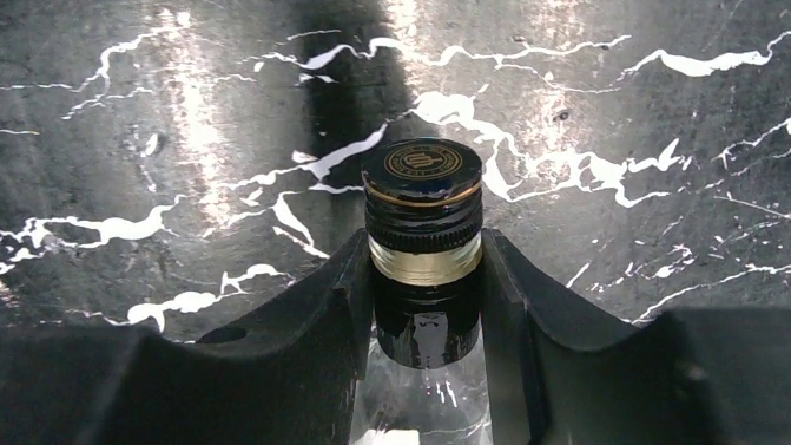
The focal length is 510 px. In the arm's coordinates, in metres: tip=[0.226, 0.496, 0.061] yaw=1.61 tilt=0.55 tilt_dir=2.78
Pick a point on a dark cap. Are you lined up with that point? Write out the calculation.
Dark cap: pixel (421, 172)
Where the gripper would land: (404, 188)
Offset right in the image ≈ -0.008 m (measured parallel to the ground, though from here the point appears right of the landing spot)
Offset up in the image ≈ 0.029 m
Image right, in the arm's axes = (cos(yaw), sin(yaw)) = (cos(1.61), sin(1.61)) = (-0.039, 0.999)
Image up, in the arm's axes = (-sin(yaw), cos(yaw)) = (-0.999, -0.039)
Move = offset right · image right + offset up · image up = -0.008 · (-0.039, 0.999) + 0.029 · (-0.999, -0.039) = (-0.029, -0.009) m
New position = tip + move = (0.226, 0.496) + (-0.029, -0.009) = (0.197, 0.487) m
Distance to move = √((-0.029)² + (-0.009)²) = 0.030 m
Lined up (within 0.02 m)? 0.030 ≥ 0.02, so no
